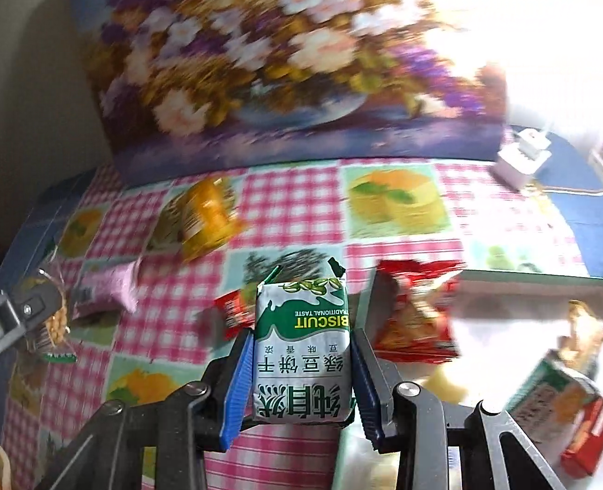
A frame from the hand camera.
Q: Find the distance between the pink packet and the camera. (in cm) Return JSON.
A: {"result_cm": 25.0}
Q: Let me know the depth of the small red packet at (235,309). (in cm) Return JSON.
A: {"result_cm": 23.7}
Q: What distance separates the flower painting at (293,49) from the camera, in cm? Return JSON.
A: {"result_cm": 27.5}
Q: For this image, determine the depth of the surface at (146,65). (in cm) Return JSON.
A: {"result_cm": 28.7}
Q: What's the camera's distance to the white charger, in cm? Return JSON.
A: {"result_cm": 27.9}
